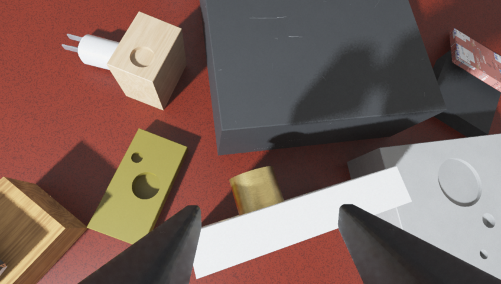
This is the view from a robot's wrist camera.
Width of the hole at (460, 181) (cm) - 4.4 cm
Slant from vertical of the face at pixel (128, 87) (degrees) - 0°
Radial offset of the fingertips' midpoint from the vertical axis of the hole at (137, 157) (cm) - 11.1 cm
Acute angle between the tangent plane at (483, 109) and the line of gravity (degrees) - 90°
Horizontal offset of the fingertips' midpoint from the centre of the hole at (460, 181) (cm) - 20.2 cm
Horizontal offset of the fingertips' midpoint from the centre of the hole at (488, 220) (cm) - 21.9 cm
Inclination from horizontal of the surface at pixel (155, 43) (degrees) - 0°
